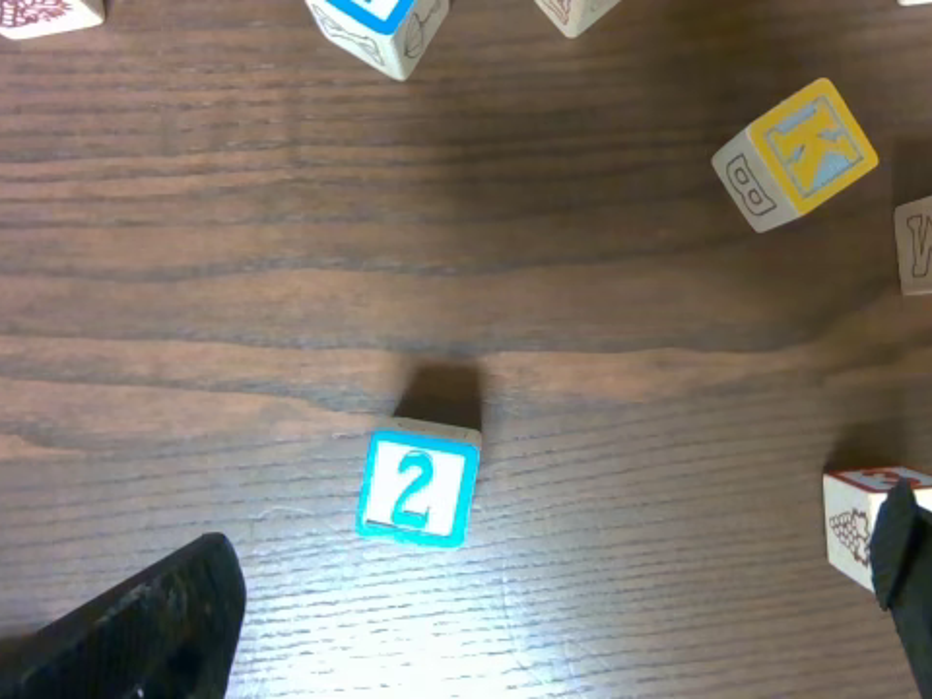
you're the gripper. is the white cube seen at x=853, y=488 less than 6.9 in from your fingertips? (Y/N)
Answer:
Y.
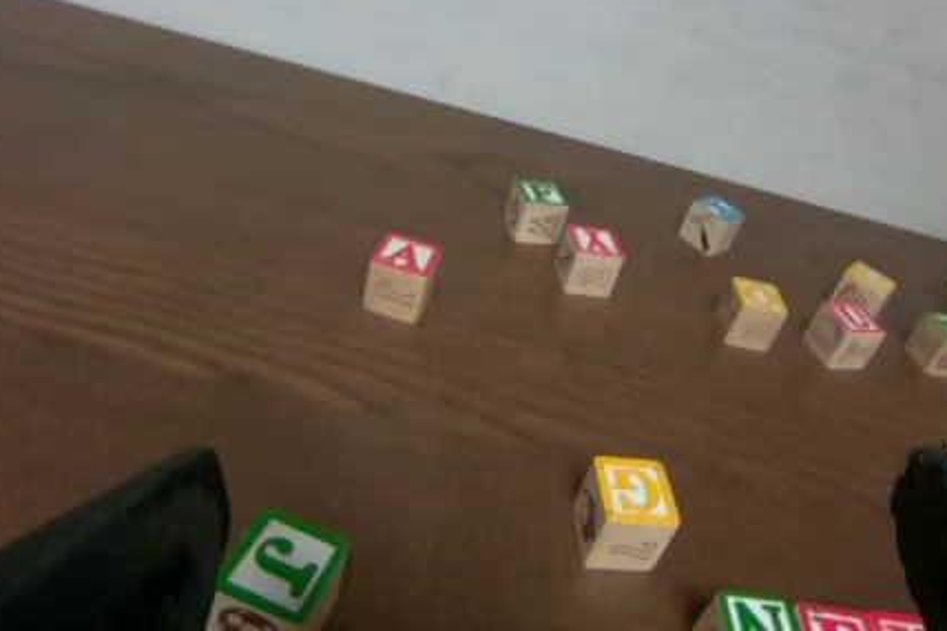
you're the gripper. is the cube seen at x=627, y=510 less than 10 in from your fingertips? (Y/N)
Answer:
Y.
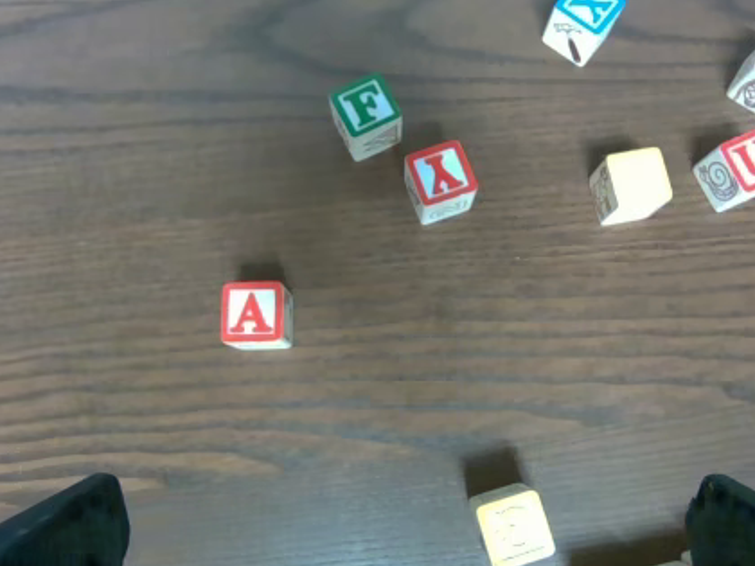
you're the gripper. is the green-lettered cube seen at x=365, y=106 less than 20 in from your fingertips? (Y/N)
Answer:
Y.
